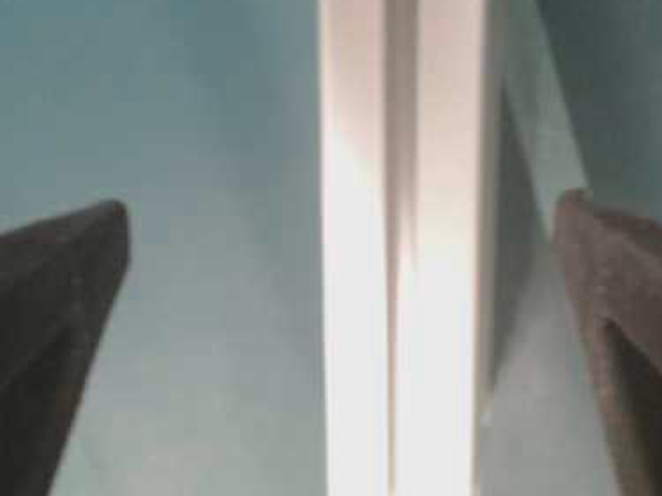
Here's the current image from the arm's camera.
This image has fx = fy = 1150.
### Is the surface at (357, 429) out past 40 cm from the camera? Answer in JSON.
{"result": false}

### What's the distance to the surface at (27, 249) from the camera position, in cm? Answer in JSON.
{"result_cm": 13.2}

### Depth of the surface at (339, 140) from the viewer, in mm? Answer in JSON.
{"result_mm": 207}

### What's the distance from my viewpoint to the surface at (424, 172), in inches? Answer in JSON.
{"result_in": 8.3}

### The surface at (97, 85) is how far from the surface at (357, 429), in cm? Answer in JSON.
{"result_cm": 10.2}

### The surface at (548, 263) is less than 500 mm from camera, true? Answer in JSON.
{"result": true}

